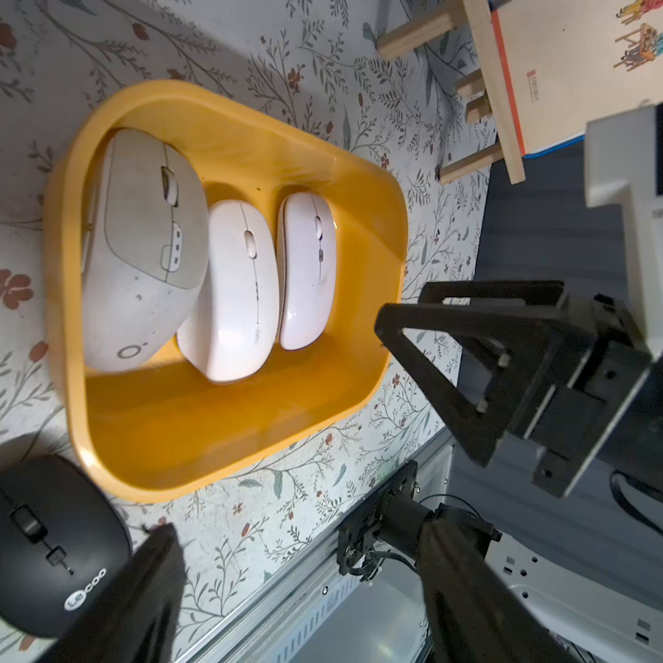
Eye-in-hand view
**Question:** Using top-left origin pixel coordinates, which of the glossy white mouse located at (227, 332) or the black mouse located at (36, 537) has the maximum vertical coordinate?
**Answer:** The black mouse.

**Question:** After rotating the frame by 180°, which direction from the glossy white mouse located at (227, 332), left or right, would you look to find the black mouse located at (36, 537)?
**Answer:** Right.

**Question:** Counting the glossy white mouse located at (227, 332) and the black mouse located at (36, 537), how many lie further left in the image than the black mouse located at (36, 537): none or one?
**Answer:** None.

